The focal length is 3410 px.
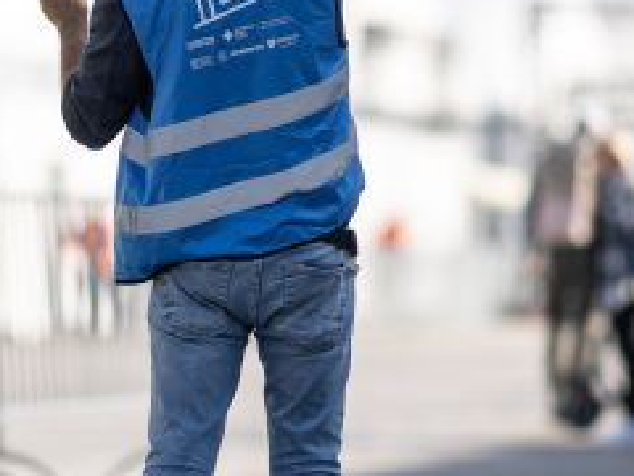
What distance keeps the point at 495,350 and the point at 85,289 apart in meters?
30.6

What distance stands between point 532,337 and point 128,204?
50095 mm

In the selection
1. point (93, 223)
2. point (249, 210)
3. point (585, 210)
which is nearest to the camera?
point (249, 210)

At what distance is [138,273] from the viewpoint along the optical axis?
7074 millimetres

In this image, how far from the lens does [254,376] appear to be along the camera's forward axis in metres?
32.9

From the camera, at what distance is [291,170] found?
6.99 metres

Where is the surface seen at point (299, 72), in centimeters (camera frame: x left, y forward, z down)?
(4, 700, -34)

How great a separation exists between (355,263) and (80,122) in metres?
0.66

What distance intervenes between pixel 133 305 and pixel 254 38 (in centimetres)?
1025

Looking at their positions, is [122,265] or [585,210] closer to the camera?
[122,265]

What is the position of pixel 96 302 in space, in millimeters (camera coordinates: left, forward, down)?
(1080, 16710, 317)

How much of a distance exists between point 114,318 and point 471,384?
52.0 feet

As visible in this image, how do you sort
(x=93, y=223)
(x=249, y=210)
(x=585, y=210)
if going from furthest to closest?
(x=585, y=210) → (x=93, y=223) → (x=249, y=210)

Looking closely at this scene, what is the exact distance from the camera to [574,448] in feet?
68.1

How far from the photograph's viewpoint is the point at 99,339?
55.1 ft

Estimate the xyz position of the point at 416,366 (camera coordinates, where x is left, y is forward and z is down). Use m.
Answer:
(-1.13, 38.80, 1.46)

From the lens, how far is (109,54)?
704 centimetres

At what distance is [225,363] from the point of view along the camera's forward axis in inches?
278

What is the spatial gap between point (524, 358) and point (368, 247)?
26.8 m

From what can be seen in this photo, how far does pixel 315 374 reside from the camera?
7.06 metres

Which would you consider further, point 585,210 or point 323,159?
point 585,210

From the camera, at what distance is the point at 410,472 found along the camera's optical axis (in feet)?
59.6
